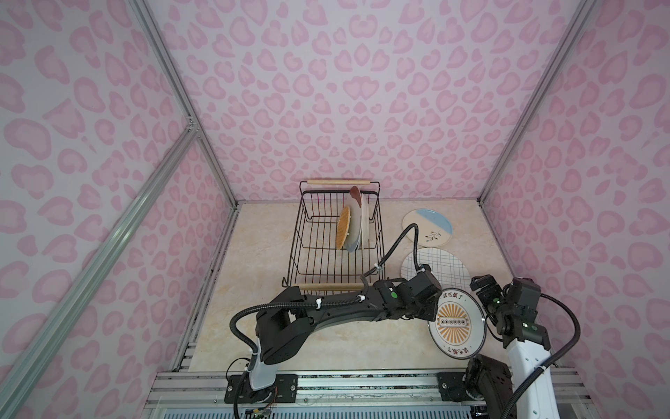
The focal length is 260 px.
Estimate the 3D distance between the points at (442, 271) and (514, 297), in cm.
36.5
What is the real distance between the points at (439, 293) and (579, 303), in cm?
50.9
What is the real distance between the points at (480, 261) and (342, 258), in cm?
53.9
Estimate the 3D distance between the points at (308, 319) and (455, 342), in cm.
53.5
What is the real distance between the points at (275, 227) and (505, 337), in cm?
89.2
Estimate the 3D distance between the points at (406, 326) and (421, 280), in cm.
34.0
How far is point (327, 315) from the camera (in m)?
0.48
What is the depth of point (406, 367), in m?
0.79
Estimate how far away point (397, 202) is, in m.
1.23
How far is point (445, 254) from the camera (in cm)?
103.7
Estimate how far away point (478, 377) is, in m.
0.65
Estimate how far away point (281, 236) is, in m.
1.10
